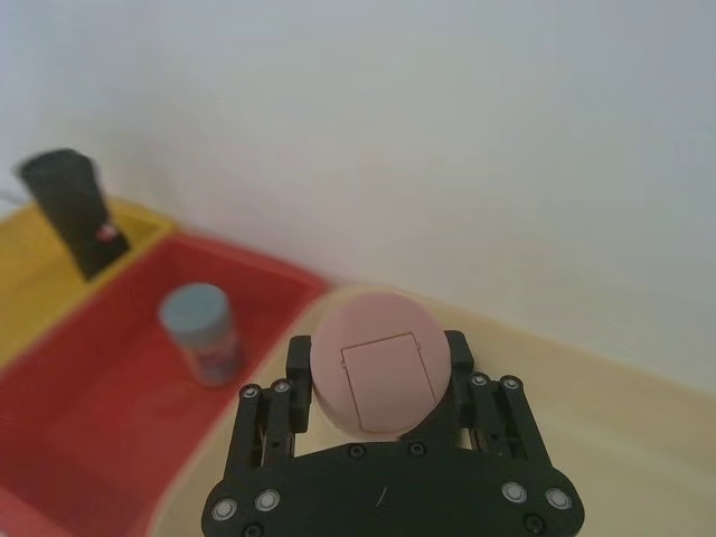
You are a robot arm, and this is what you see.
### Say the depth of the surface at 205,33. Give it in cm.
30.4

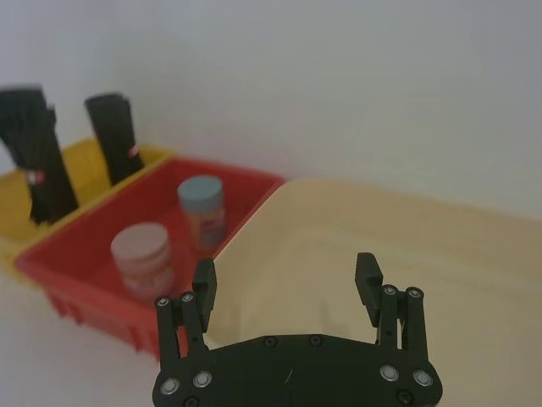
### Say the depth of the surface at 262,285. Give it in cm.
35.9

